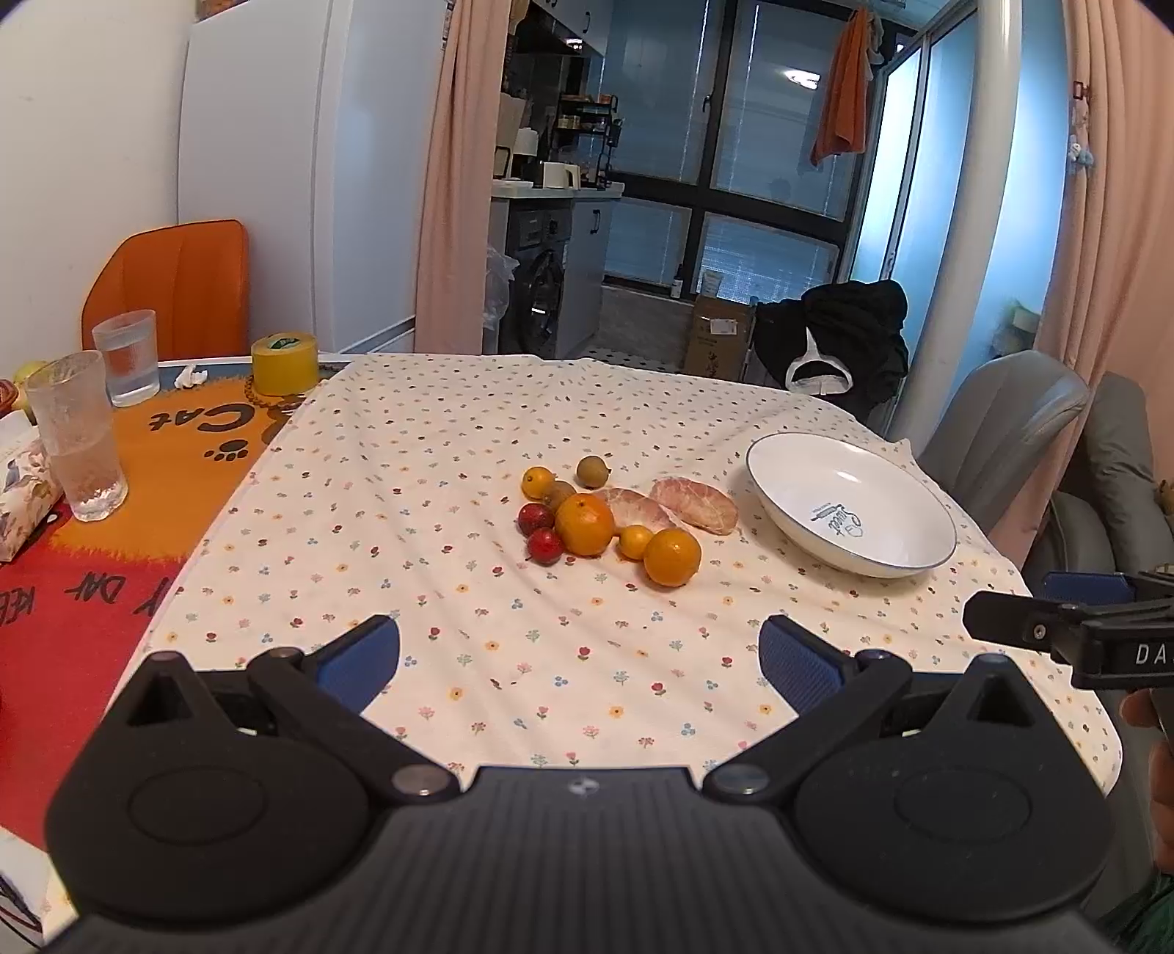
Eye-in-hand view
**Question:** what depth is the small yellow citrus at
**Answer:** 37.6 cm

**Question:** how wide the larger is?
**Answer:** 3.9 cm

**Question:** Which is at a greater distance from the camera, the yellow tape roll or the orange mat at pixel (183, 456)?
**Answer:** The yellow tape roll

